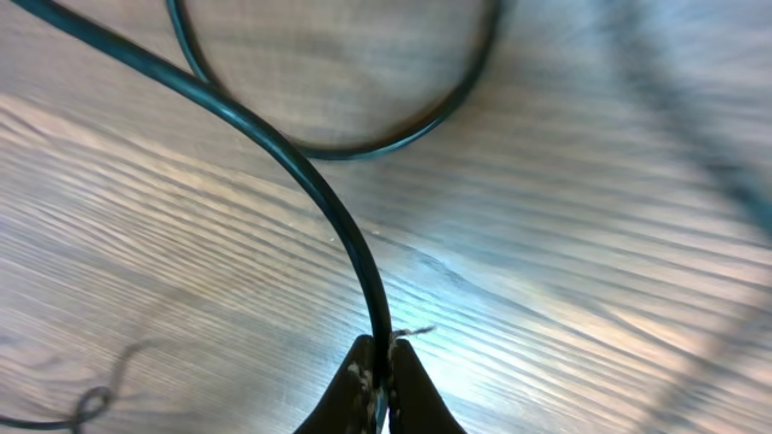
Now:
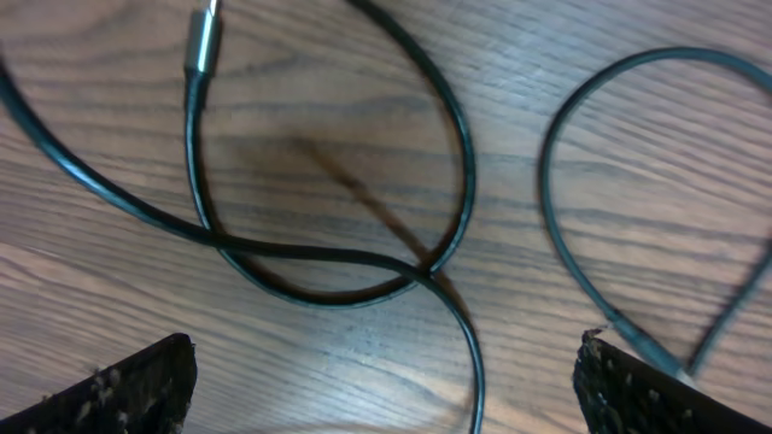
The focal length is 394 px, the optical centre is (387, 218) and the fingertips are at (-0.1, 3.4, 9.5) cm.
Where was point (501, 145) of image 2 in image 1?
out of view
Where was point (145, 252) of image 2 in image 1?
[132, 95]
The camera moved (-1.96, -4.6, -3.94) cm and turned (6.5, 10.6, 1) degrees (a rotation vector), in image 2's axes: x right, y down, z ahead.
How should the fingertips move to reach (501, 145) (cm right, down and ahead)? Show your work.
In image 1: out of view, so can't triangulate
Estimated depth: about 15.5 cm
Right of the camera = (x - centre x) * depth / focal length = (501 - 387) * 15.5 / 394 = 4.5 cm
Down from the camera = (y - centre y) * depth / focal length = (145 - 218) * 15.5 / 394 = -2.9 cm
Offset = (right, down, depth) - fingertips = (4.5, -2.9, 15.5) - (-0.1, 3.4, 9.5) = (4.6, -6.3, 6.0) cm
Between the fingers? no
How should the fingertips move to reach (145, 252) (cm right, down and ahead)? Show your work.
In image 1: (132, 95)
Lens distortion: small
Without the rotation = (132, 95) rotated by (-6.5, -10.6, -1) degrees = (21, 133)
Shift in x = 21 - 145 = -124 px
Pixels from centre = 21 - 387 = -366 px
Depth = (focal length * move right - pixels from centre * move ahead) / shift = (394 * (-1.96) - (-366) * (-3.94)) / (-124) = (-772.24 - 1442.04) / (-124) = -2214.28 / (-124) = 17.9 cm
Right of the camera: about -11.2 cm
Down from the camera: about 1.6 cm
Offset = (right, down, depth) - fingertips = (-11.2, 1.6, 17.9) - (-0.1, 3.4, 9.5) = (-11.1, -1.8, 8.4) cm
Between the fingers? no
